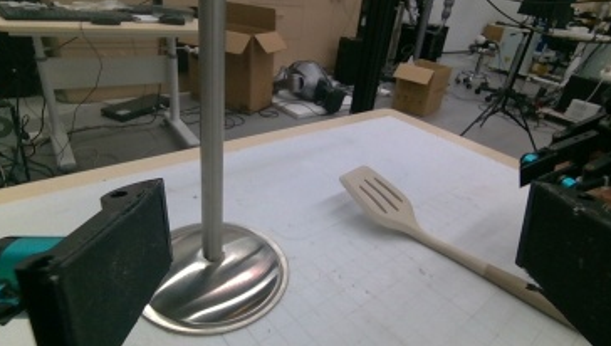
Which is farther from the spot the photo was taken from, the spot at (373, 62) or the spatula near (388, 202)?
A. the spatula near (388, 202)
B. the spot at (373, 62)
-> B
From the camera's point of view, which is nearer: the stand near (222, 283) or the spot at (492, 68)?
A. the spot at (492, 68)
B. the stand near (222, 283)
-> B
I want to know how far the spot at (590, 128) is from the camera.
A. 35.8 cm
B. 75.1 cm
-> A
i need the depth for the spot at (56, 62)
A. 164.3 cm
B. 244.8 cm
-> A
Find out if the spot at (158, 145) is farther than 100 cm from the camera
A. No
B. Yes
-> B
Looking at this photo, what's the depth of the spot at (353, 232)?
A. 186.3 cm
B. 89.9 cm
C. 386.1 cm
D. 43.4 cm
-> D
